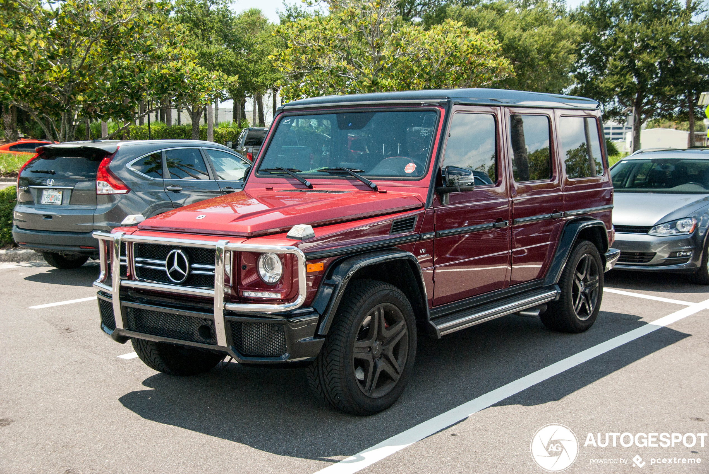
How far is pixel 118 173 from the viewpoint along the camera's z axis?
25.3 feet

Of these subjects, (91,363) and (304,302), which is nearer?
(304,302)

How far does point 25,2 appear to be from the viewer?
11094 mm

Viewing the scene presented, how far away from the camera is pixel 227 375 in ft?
15.9

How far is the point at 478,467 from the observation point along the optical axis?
134 inches

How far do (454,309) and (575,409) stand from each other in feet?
3.42

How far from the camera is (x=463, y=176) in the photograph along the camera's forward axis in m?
4.41

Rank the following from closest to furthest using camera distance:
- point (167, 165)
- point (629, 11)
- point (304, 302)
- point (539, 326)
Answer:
1. point (304, 302)
2. point (539, 326)
3. point (167, 165)
4. point (629, 11)

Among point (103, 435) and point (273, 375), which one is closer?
point (103, 435)

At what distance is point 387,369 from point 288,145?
6.89 ft

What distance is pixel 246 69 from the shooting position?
38.7m

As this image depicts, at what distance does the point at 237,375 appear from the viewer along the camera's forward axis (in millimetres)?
4824

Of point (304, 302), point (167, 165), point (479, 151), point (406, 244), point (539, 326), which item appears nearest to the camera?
point (304, 302)

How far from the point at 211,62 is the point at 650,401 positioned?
34761mm

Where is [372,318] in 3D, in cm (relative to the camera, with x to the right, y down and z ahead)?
(11, 50, 392)

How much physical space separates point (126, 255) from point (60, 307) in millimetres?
3459

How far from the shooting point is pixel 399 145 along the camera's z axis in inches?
185

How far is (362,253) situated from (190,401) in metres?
1.57

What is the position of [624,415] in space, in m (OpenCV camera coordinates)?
(1.72, 1.14, 4.10)

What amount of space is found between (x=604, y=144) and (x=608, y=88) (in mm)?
34381

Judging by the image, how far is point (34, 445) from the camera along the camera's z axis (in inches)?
143

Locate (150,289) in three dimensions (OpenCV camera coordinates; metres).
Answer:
(-1.20, 0.31, 3.81)
